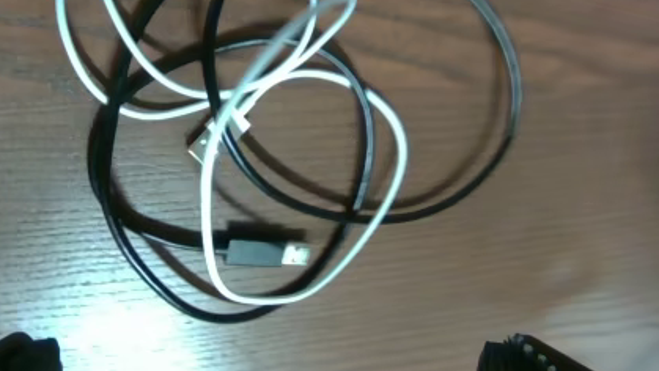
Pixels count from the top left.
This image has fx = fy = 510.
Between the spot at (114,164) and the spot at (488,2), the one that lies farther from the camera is the spot at (488,2).
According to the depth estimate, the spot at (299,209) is 9 inches from the camera.
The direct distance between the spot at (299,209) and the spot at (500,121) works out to 5 inches.
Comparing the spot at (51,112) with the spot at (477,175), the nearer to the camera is the spot at (51,112).
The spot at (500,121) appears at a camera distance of 11 inches.
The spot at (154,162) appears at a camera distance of 8 inches.
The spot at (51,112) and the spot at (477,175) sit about 8 inches from each other.
